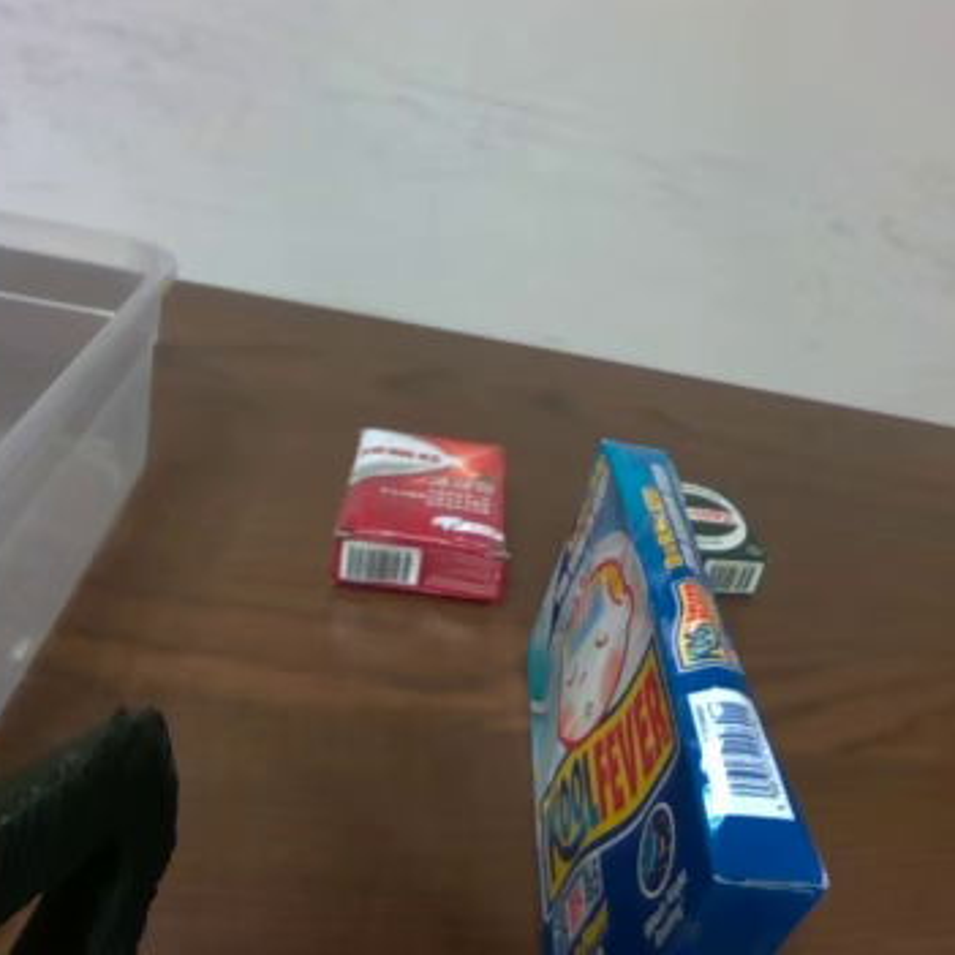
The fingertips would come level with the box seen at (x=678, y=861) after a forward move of 64 millimeters.
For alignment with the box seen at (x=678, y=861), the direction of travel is right.
